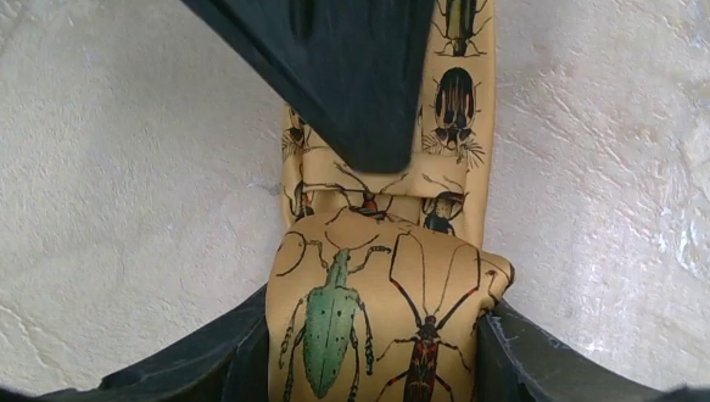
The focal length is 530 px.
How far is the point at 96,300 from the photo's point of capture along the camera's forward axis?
16.3 centimetres

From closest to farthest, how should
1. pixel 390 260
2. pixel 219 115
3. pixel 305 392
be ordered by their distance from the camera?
pixel 305 392
pixel 390 260
pixel 219 115

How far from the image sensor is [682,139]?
0.522 ft

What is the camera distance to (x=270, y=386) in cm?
7.1

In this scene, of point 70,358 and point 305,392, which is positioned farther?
point 70,358

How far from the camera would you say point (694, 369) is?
14.4 cm

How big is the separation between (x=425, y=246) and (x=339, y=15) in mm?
49

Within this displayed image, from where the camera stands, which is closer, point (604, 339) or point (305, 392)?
point (305, 392)

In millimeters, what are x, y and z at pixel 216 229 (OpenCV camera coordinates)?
(-41, 9, 165)

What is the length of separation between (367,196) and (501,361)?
0.052m

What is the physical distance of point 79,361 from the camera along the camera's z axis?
0.159m

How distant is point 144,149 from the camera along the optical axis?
0.172m

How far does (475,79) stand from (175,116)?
100 millimetres

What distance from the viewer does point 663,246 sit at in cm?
15.3

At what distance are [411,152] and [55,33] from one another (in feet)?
0.455

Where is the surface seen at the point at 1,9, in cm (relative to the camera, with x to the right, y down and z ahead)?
(-11.8, -6.4, 18.7)

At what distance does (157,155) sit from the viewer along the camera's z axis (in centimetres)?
17.1
